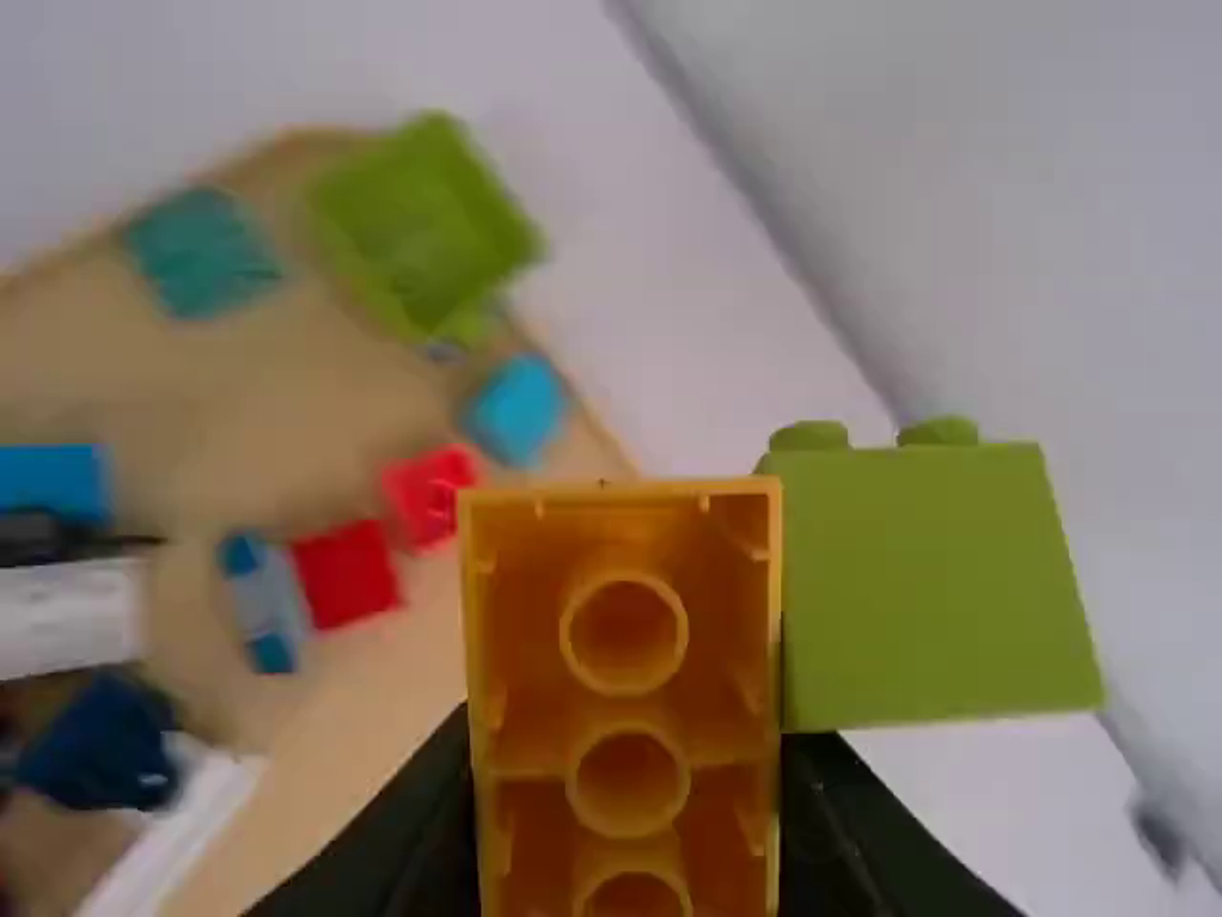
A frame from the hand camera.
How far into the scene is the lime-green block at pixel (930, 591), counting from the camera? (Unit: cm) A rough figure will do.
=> around 8 cm
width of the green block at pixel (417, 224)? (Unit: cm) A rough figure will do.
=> around 6 cm
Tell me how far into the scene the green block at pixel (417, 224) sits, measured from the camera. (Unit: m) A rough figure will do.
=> around 0.26 m
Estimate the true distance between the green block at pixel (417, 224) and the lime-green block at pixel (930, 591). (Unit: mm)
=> around 237 mm
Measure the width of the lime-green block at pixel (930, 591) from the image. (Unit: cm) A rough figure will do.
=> around 3 cm
